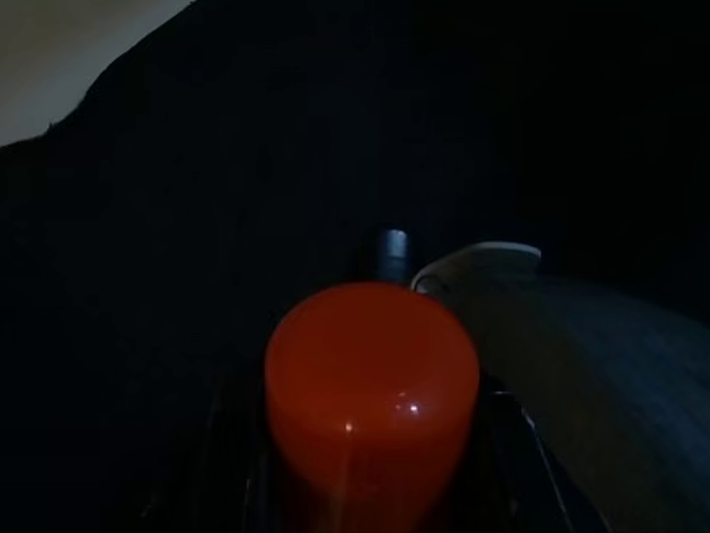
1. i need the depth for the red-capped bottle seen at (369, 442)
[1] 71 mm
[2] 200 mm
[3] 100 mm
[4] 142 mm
1
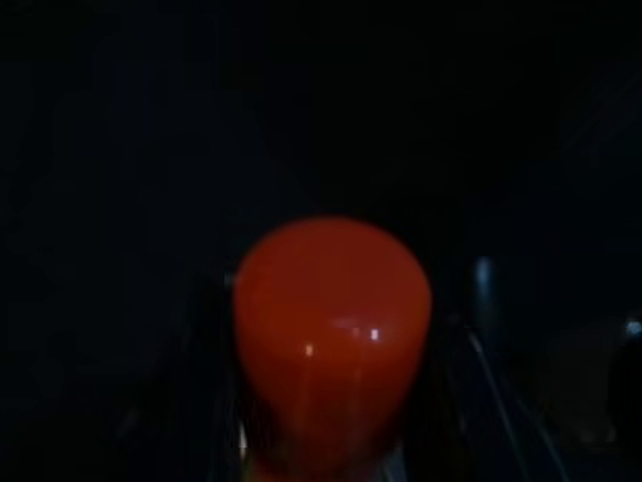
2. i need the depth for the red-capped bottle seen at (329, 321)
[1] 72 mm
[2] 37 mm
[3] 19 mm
1
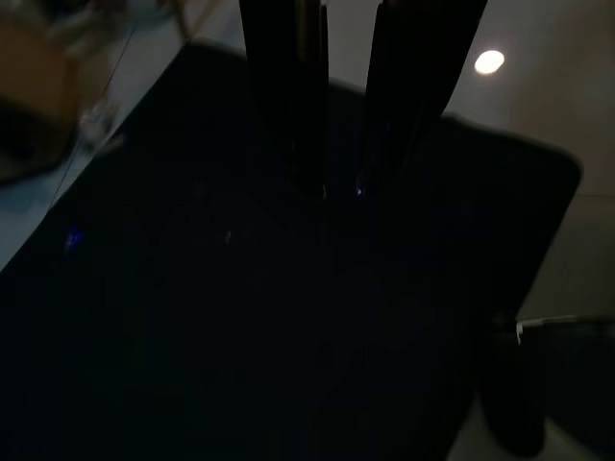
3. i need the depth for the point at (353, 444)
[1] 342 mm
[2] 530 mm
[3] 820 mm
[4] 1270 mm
2
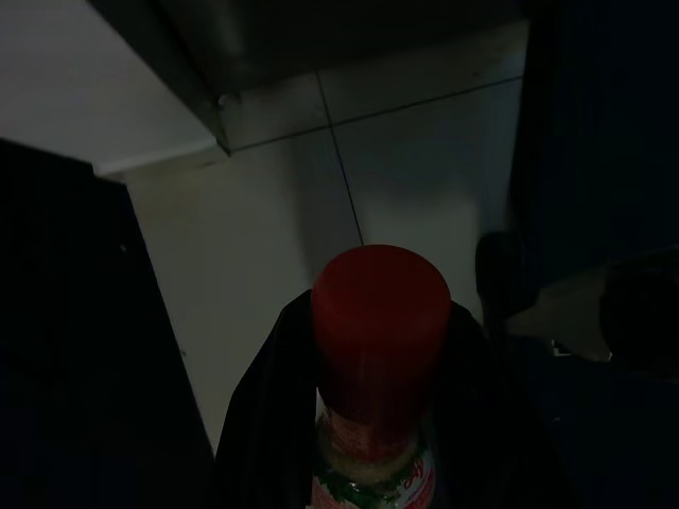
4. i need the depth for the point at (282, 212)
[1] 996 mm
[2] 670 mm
2
